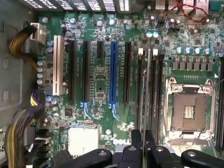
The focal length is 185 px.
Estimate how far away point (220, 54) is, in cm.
26.8
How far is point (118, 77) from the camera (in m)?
0.279
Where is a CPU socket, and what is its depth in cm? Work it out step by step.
Pixel: (189, 109)
Edge pixels: (188, 138), (190, 84)
Size in pixels = √((190 − 188)² + (138 − 84)²) = 54 px
Real size ≈ 8.2 cm
Distance = focal length × real size ÷ size in pixels = 185 × 8.2 ÷ 54 = 28.1 cm
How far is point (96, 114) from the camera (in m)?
0.283
